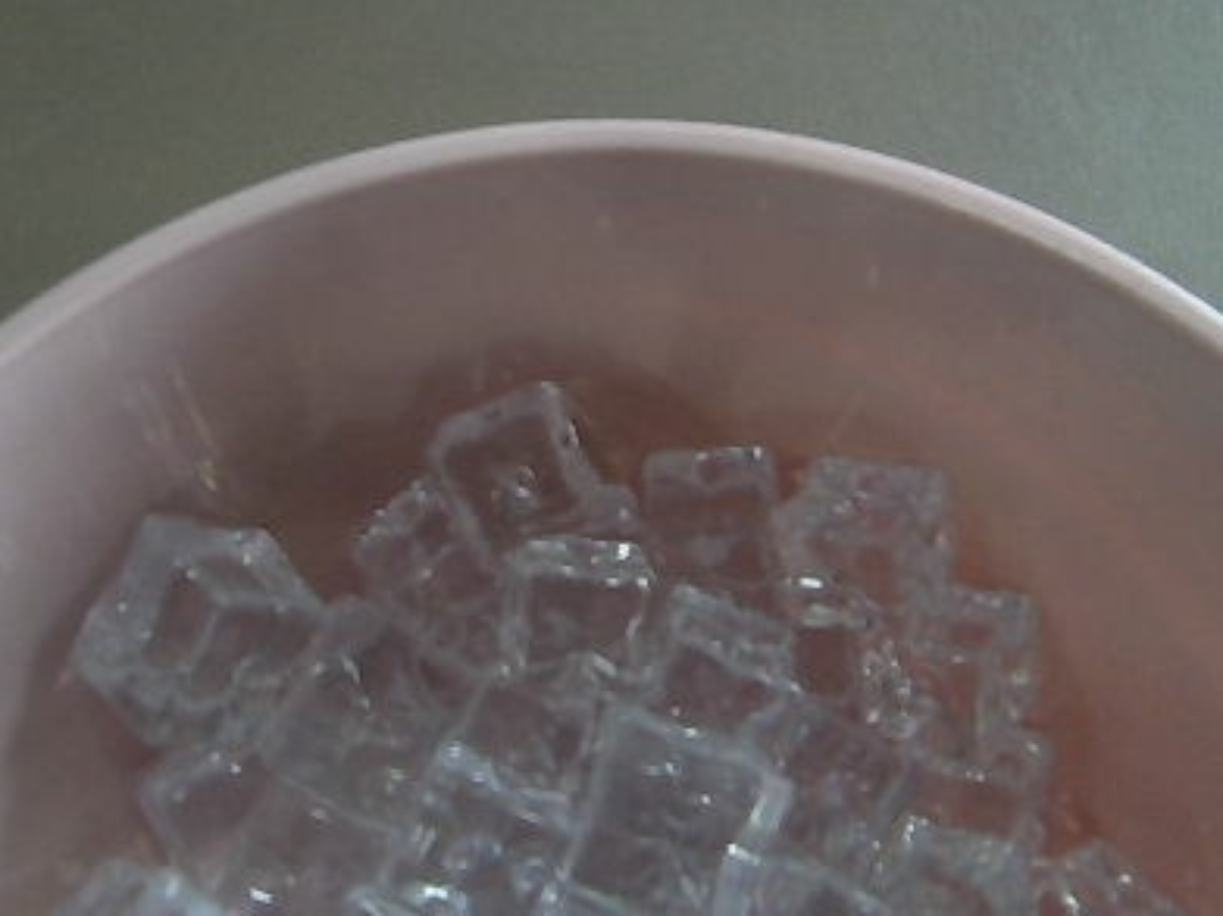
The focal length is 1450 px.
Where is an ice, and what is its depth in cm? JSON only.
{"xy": [195, 636], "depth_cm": 19.7}
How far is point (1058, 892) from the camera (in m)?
0.195
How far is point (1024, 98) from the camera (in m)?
0.258
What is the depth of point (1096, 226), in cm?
25.4
